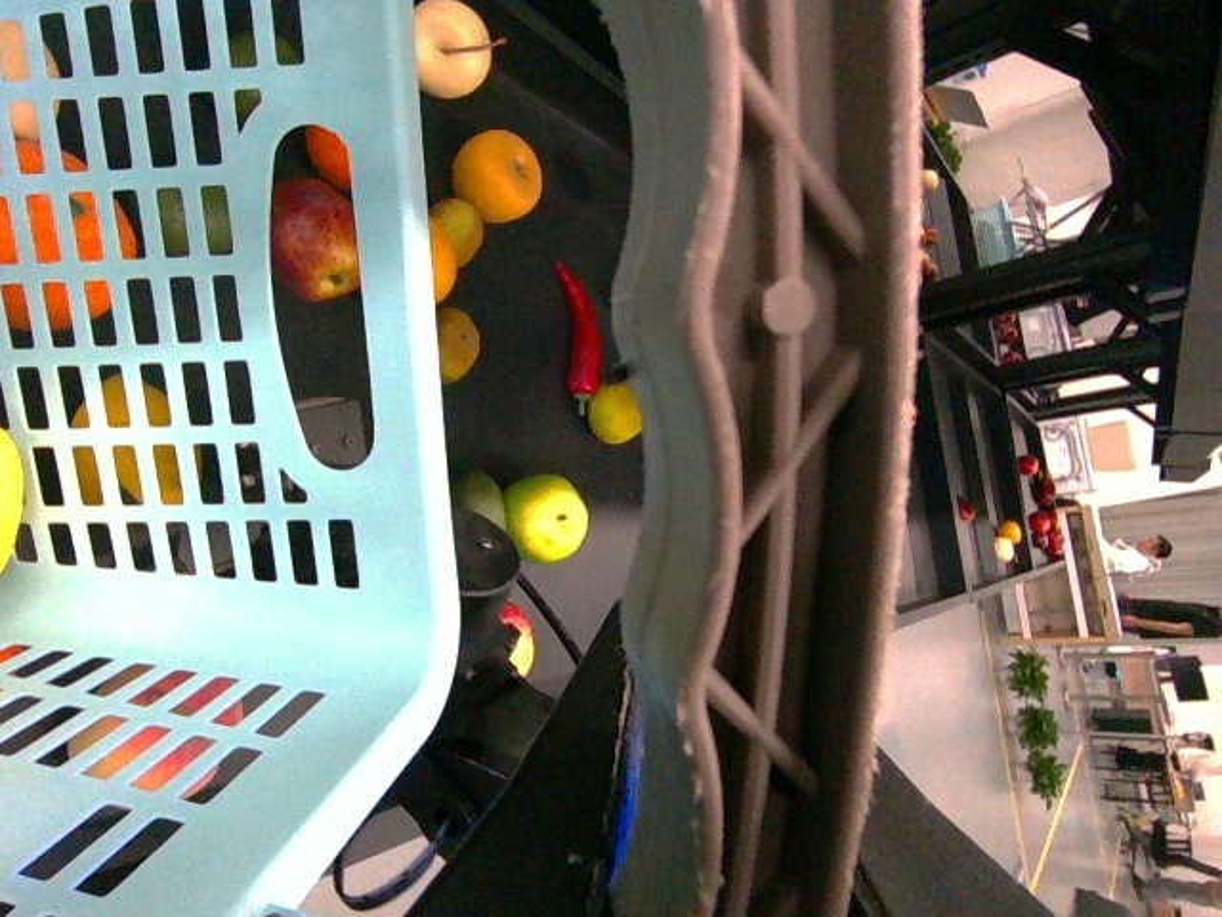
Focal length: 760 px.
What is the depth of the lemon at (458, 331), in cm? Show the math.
Actual size ≈ 5.6 cm
Edges: (457, 307), (461, 378)
Size in the image = √((461 - 457)² + (378 - 307)²) = 71 px
Depth = focal length × actual size / size in the image = 760 × 5.6 / 71 = 59.9 cm
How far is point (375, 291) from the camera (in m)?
0.227
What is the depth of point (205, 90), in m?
0.215
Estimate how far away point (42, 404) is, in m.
0.254
